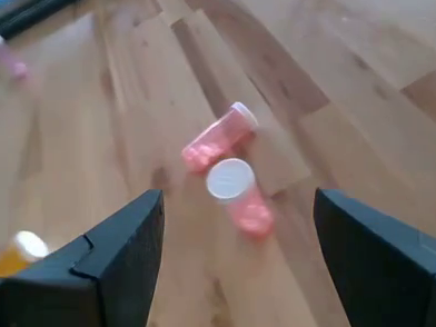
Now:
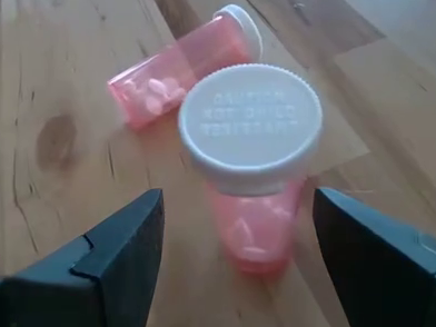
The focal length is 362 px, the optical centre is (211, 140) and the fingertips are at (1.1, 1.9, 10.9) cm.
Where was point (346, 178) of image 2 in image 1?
[298, 189]
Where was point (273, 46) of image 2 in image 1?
[267, 115]
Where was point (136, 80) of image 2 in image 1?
[195, 147]
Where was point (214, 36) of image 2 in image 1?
[231, 120]
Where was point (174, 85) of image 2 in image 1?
[215, 147]
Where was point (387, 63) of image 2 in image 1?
[330, 121]
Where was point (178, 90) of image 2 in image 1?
[217, 150]
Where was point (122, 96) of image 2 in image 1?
[189, 157]
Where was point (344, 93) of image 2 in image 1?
[303, 141]
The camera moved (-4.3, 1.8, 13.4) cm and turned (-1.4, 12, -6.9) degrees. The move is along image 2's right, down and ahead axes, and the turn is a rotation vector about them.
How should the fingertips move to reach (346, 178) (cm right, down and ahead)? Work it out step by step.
Match in image 1: (298, 189)
Lens distortion: small
Without the rotation = (298, 189) rotated by (1.4, -12, 6.9) degrees = (215, 184)
Shift in x = 215 − 346 = -131 px
Pixels from centre = 215 − 211 = 4 px
Depth = (focal length × move right − pixels from centre × move ahead) ÷ shift = (362 × (-4.3) − 4 × 13.4) ÷ (-131) = (-1556.6 − 53.6) ÷ (-131) = -1610.2 ÷ (-131) = 12.3 cm
Right of the camera = (x − centre x) × depth ÷ focal length = (346 − 211) × 12.3 ÷ 362 = 4.6 cm
Down from the camera = (y − centre y) × depth ÷ focal length = (178 − 140) × 12.3 ÷ 362 = 1.3 cm
Offset = (right, down, depth) − fingertips = (4.6, 1.3, 12.3) − (1.1, 1.9, 10.9) = (3.5, -0.6, 1.4) cm
Would closing now pinch that exact spot? no
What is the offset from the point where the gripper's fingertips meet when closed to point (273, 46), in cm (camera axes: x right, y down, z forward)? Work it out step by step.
Match in image 1: (267, 115)
Lens distortion: small
Without the rotation = (267, 115) rotated by (1.4, -12, 6.9) degrees = (194, 109)
Shift in x = 194 − 273 = -79 px
Pixels from centre = 194 − 211 = -17 px
Depth = (focal length × move right − pixels from centre × move ahead) ÷ shift = (362 × (-4.3) − (-17) × 13.4) ÷ (-79) = (-1556.6 − (-227.8)) ÷ (-79) = -1328.8 ÷ (-79) = 16.8 cm
Right of the camera = (x − centre x) × depth ÷ focal length = (273 − 211) × 16.8 ÷ 362 = 2.9 cm
Down from the camera = (y − centre y) × depth ÷ focal length = (46 − 140) × 16.8 ÷ 362 = -4.4 cm
Offset = (right, down, depth) − fingertips = (2.9, -4.4, 16.8) − (1.1, 1.9, 10.9) = (1.8, -6.3, 5.9) cm
Would closing now pinch that exact spot? no
